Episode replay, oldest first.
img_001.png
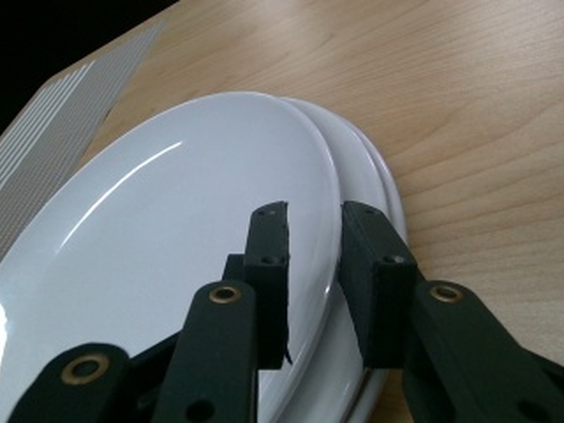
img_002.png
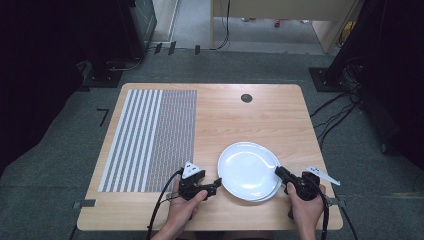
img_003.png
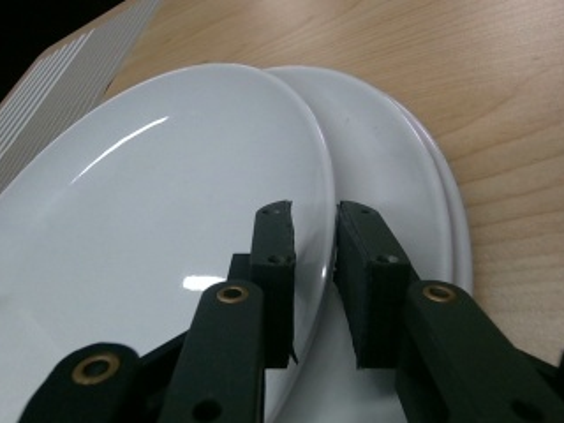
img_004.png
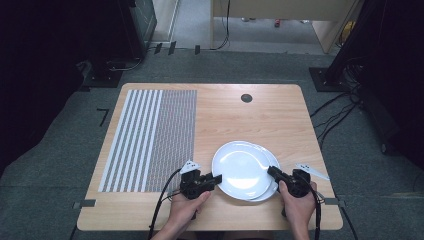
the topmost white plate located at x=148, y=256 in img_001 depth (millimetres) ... 192
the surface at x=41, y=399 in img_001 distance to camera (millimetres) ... 50
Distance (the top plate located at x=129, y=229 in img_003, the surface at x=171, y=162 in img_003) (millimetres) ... 38
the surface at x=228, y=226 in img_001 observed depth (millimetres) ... 173
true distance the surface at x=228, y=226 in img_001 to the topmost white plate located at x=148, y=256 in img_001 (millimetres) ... 49
